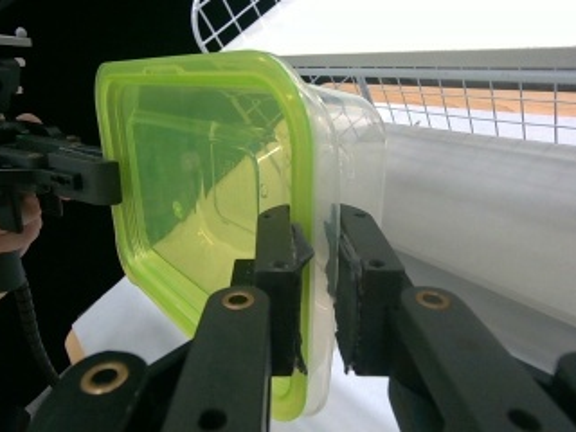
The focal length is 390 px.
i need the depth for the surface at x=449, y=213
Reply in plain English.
The distance between the lens and the surface at x=449, y=213 is 35.3 cm.
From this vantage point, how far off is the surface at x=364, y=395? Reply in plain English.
The surface at x=364, y=395 has a depth from the camera of 29.9 cm.
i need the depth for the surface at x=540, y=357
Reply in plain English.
The range from the camera to the surface at x=540, y=357 is 26.2 cm.
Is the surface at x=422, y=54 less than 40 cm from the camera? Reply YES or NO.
YES
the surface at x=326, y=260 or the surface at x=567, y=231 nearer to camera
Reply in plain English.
From the camera's viewpoint, the closer of the surface at x=326, y=260 and the surface at x=567, y=231 is the surface at x=326, y=260.
